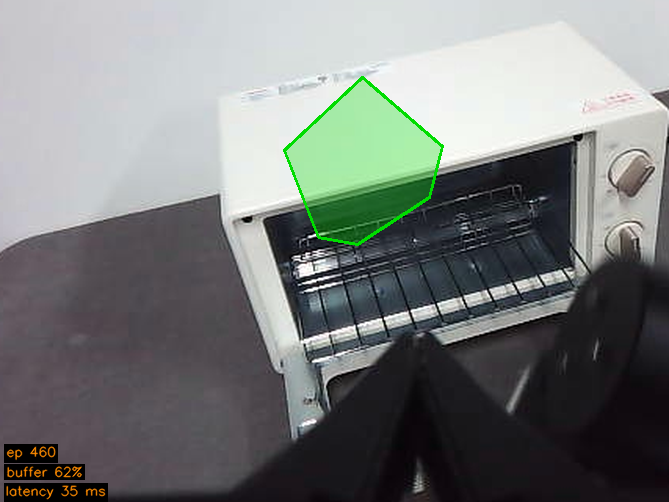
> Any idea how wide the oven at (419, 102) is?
360 millimetres
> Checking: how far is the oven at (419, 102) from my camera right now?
623 millimetres
